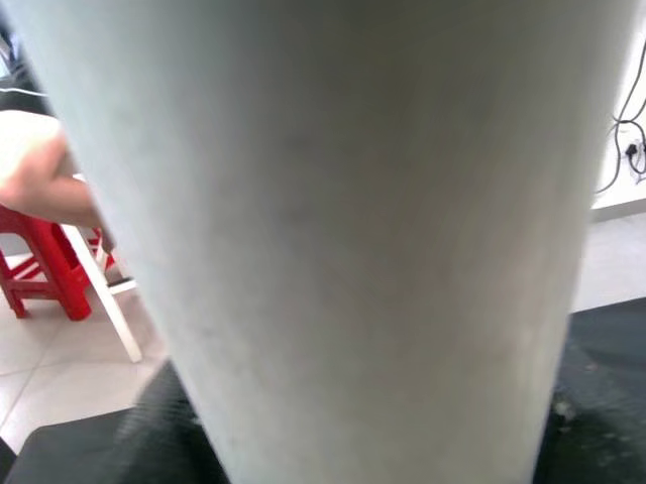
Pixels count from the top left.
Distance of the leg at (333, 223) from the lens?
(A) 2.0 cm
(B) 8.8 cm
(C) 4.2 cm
C
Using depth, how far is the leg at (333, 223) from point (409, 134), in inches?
0.4 in
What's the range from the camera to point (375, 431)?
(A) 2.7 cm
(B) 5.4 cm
B
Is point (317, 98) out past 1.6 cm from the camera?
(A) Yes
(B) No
A
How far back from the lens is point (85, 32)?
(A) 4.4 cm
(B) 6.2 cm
A
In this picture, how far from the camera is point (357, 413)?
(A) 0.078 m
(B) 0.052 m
B
